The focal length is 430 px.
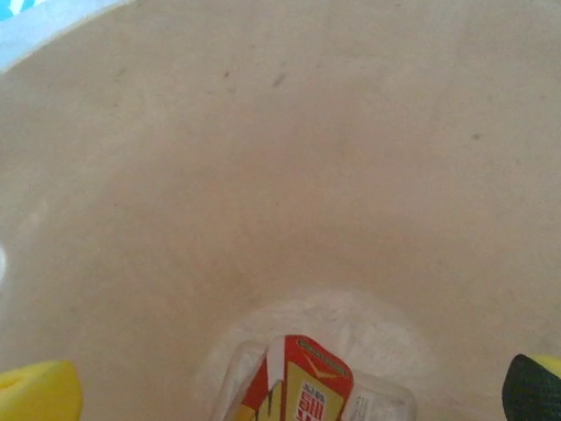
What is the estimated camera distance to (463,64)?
16.9cm

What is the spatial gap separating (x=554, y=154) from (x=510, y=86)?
0.109 feet

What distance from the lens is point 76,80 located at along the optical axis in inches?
5.86

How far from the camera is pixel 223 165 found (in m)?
0.23

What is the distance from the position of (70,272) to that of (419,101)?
17.2 centimetres

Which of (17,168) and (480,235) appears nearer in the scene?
(17,168)

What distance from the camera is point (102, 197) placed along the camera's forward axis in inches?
7.35

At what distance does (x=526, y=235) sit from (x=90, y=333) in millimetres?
216

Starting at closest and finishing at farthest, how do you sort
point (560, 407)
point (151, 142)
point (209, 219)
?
point (560, 407) → point (151, 142) → point (209, 219)

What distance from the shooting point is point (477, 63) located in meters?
0.17

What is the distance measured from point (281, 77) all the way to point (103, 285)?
13.2 centimetres

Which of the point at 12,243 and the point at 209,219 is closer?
the point at 12,243

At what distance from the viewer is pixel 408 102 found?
0.20 metres

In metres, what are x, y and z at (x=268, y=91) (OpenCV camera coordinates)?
(-0.005, -0.054, 0.197)

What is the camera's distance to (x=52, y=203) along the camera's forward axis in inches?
6.51

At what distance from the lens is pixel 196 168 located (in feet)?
0.72

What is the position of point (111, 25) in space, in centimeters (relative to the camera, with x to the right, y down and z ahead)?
(-5.7, -6.2, 14.6)

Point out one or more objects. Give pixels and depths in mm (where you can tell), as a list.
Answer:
- bin (290, 118): 214 mm
- red-and-yellow labelled bottle (307, 409)
